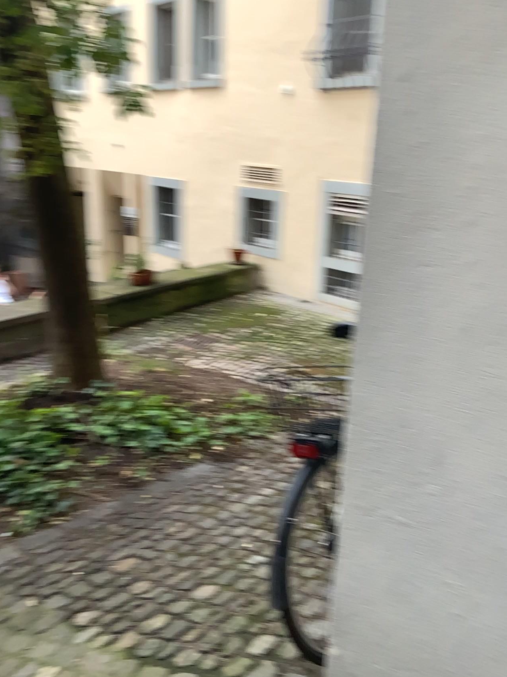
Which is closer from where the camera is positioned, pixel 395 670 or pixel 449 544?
pixel 449 544

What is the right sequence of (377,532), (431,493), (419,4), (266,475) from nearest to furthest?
(419,4) → (431,493) → (377,532) → (266,475)

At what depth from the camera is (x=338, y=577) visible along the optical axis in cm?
172

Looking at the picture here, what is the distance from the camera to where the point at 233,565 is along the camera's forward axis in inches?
103

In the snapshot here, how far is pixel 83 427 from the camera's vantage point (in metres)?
3.90

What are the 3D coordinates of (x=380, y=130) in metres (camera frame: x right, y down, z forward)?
(0.27, -0.44, 1.35)

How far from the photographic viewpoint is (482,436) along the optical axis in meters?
1.37

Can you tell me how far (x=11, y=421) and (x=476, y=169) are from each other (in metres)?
3.24

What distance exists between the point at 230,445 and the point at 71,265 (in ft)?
5.49

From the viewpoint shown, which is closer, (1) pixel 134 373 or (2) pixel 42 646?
(2) pixel 42 646

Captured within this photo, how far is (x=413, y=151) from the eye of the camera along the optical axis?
1298 mm

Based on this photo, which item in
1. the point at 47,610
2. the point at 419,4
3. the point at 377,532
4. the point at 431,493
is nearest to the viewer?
the point at 419,4

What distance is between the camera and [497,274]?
4.18ft

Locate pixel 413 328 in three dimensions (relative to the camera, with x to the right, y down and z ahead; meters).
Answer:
(0.35, -0.02, 1.39)

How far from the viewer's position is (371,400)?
150cm

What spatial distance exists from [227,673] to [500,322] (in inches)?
56.3

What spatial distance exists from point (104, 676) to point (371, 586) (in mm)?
973

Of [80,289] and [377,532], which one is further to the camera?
[80,289]

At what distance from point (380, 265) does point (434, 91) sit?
1.20ft

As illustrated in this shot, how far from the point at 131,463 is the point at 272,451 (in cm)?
86

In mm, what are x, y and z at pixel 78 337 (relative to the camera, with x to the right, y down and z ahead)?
(-1250, -7, 4551)

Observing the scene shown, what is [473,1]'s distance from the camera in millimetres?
1183

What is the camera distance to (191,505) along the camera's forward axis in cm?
319
